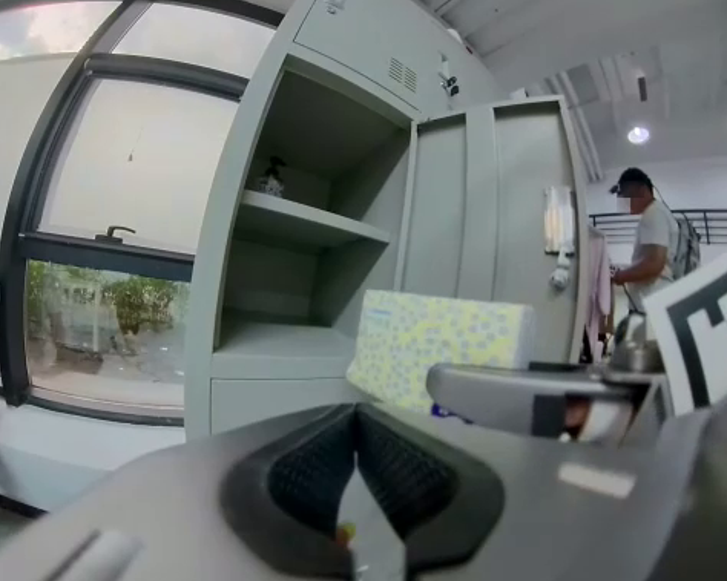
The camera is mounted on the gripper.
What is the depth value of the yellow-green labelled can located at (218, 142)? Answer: yellow-green labelled can not visible
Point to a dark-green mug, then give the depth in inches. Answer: not in frame
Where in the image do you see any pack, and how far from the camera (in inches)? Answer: (444, 341), 5.6 inches
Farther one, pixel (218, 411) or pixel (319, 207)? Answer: pixel (319, 207)
